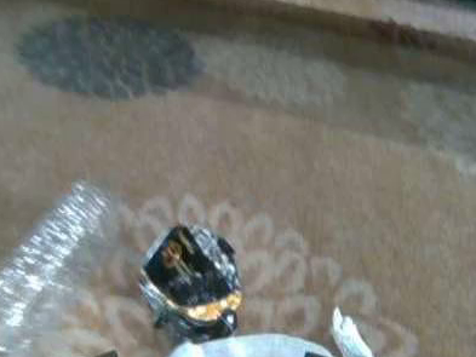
depth from camera for the wrapper
[inches] Answer in a sentence.
The wrapper is at a depth of 14.1 inches.

Width across the wrapper, please. [inches] Answer in a sentence.
The breadth of the wrapper is about 3.7 inches.

